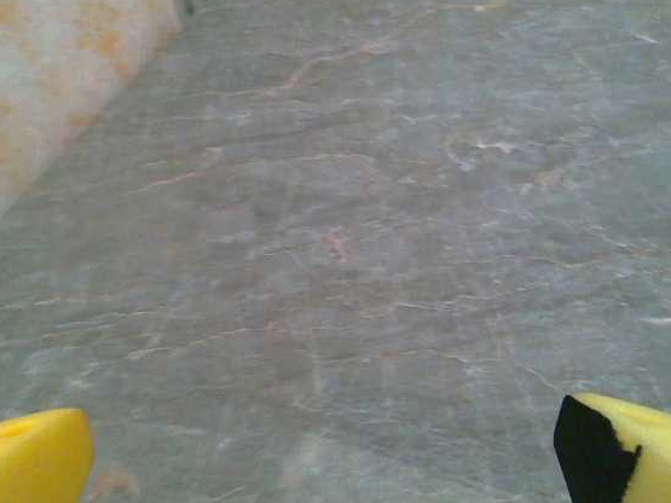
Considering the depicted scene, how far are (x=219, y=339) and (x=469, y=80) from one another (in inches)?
8.94

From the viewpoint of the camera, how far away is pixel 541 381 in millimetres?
182

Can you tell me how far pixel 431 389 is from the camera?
18.6 centimetres

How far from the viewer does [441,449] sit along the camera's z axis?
172 mm

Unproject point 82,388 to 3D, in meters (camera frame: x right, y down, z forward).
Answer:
(-0.114, 0.062, 0.209)

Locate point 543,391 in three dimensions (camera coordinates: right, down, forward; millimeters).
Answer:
(77, 52, 180)

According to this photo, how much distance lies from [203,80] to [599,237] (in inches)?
11.67

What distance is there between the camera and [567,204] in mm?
233

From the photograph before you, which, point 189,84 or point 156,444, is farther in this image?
point 189,84

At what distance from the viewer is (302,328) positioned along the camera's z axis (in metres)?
0.212

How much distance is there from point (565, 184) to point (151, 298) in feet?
0.707

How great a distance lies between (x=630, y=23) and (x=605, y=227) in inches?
7.45

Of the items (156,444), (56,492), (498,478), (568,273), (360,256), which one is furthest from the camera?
(360,256)

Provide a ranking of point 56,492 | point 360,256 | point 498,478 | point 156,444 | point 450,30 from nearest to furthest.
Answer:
point 56,492, point 498,478, point 156,444, point 360,256, point 450,30

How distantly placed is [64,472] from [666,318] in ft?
0.682

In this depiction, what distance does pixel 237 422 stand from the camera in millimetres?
189

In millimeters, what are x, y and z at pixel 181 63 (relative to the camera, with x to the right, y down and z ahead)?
(-129, -158, 390)

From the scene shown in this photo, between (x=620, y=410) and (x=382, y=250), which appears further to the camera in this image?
(x=382, y=250)

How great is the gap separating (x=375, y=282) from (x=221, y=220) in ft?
0.318

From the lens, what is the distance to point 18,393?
0.696ft

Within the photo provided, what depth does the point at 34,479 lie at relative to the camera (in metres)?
0.077

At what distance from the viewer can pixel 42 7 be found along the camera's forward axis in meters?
0.338

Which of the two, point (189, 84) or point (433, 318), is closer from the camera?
point (433, 318)
